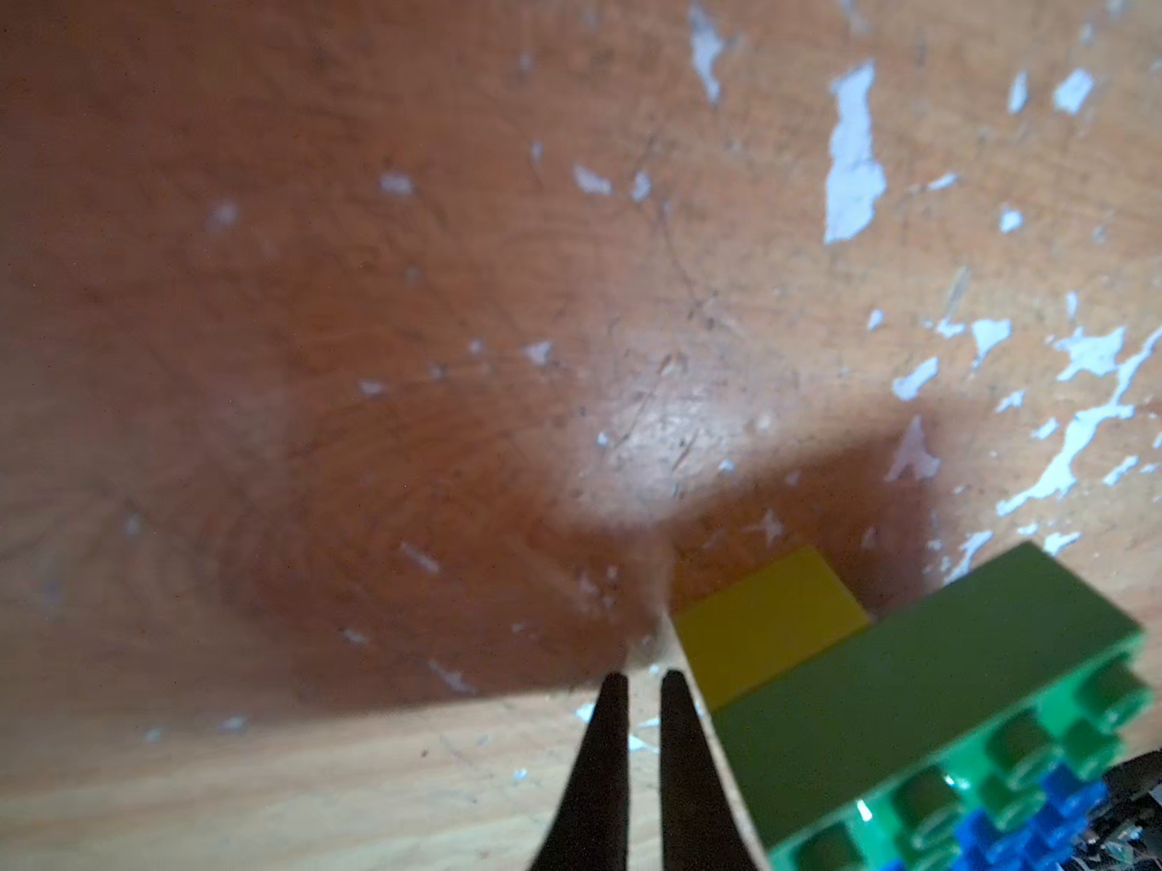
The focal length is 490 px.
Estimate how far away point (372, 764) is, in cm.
9.2
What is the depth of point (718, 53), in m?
0.06
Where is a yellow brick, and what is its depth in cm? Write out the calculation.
Pixel: (765, 626)
Edges: (690, 664), (843, 582)
Span in pixels = √((843 - 690)² + (664 - 582)²) = 174 px
Actual span ≈ 3.3 cm
Distance from the camera = focal length · actual span / span in pixels = 490 · 3.3 / 174 = 9.3 cm
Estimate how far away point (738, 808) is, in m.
0.15
